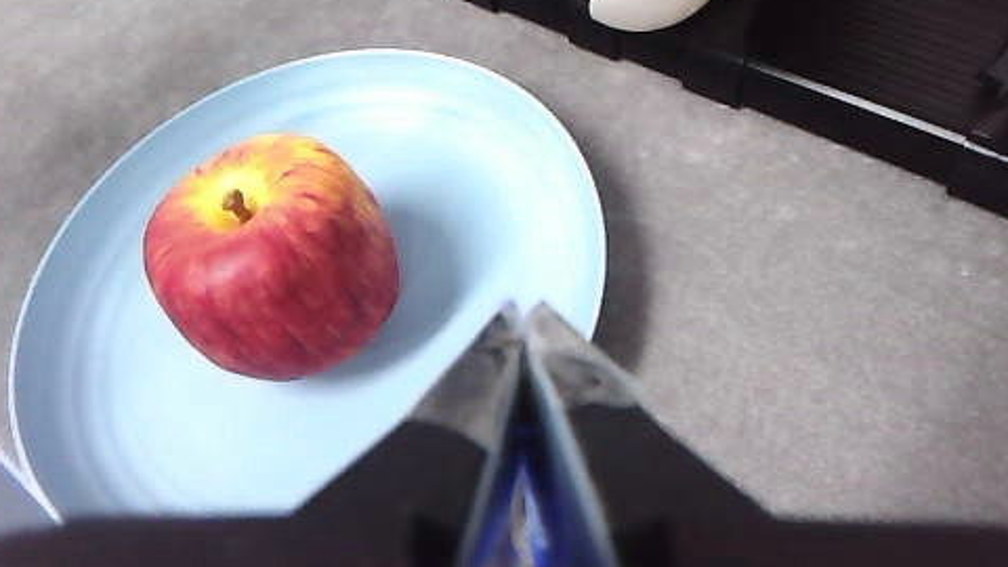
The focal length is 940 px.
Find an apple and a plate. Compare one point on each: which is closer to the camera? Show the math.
Apple: at (271, 255), depth ≈ 26.3 cm
Plate: at (469, 177), depth ≈ 34.8 cm
Compare the depths: 26.3 < 34.8
Closer: apple
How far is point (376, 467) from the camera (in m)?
0.09
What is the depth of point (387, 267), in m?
0.30
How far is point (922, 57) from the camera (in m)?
0.35
